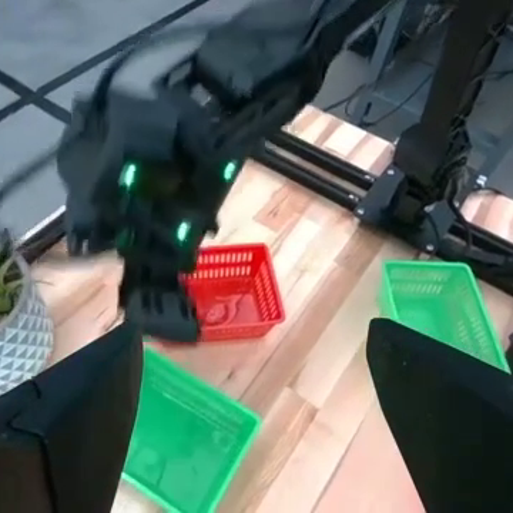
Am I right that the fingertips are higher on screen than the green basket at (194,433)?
Yes.

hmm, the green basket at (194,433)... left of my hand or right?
It's left for the green basket at (194,433).

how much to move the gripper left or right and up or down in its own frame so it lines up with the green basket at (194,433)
Move the gripper 3.0 cm left and 28.4 cm down.

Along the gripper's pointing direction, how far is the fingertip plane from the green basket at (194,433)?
I'd say 30.2 cm.

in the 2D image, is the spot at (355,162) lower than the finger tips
No.

